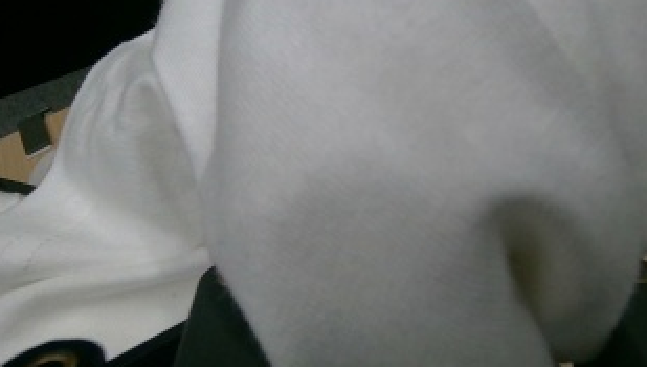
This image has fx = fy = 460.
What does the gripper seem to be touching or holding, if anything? Some white fabric
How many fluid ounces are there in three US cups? Three US cups are 24 US fluid ounces.
please estimate depth for pixel (x=329, y=365)
Tell me briefly. Around 6.1 centimeters.
Order pixel (x=639, y=347) and pixel (x=32, y=120) by distance to the camera: which is closest? Answer in a sentence. Pixel (x=639, y=347) is the nearer one.
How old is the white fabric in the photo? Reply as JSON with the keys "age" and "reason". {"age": null, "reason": "The photo doesn't show how old the fabric is."}
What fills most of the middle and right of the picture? White cloth
